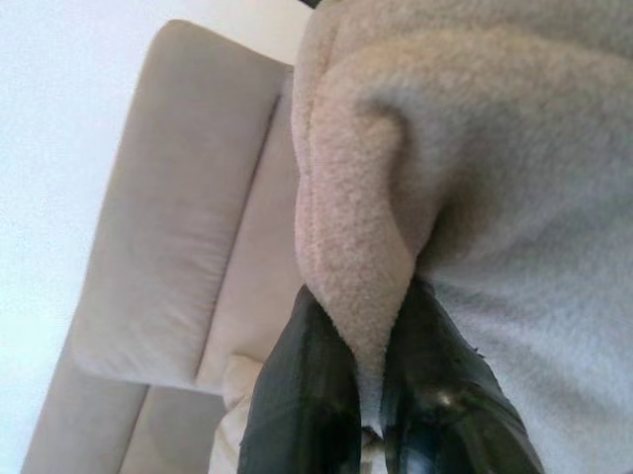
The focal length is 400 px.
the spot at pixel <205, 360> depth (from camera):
0.698 metres
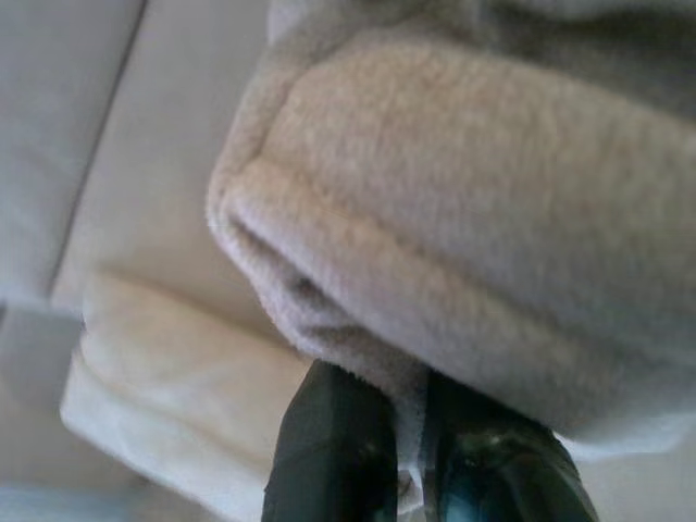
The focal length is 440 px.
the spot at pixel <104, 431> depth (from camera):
0.642 metres
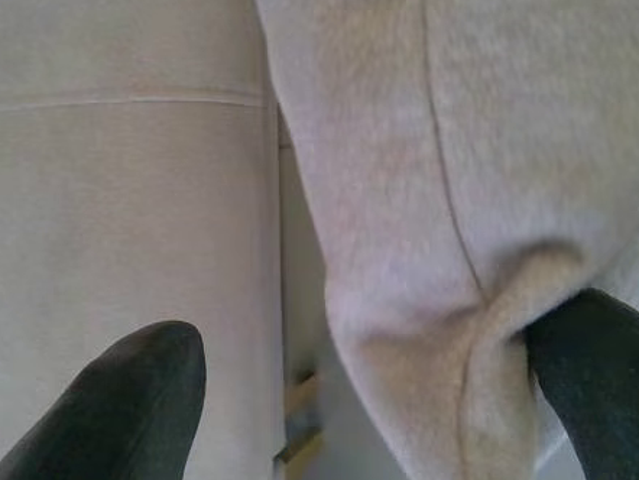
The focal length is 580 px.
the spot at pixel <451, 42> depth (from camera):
0.085 metres
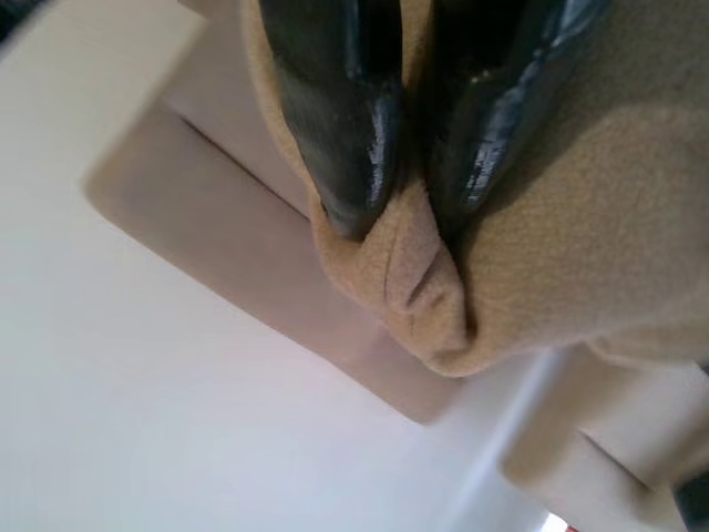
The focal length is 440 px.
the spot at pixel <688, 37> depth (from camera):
0.075 metres
